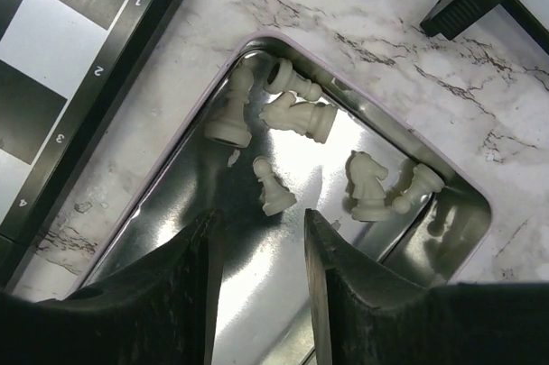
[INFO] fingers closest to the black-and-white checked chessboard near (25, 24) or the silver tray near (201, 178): The silver tray
